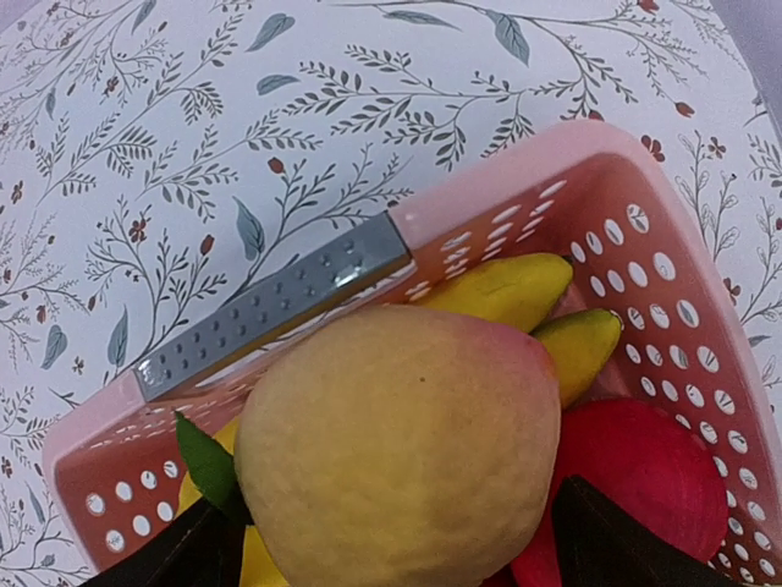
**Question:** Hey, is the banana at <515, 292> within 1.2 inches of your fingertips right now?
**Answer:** no

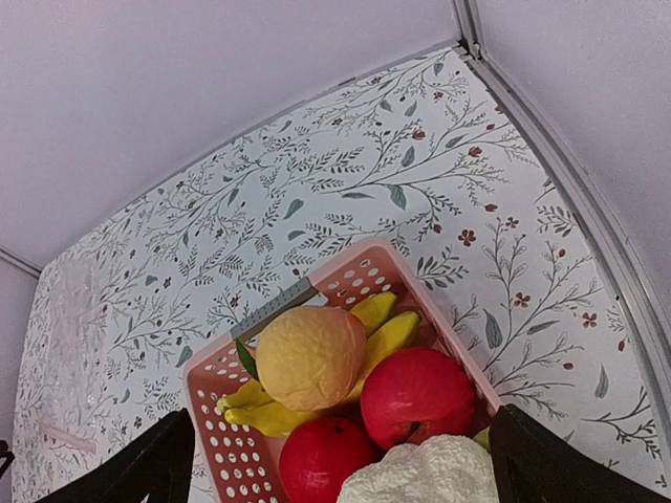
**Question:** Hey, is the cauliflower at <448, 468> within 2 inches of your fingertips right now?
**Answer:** no

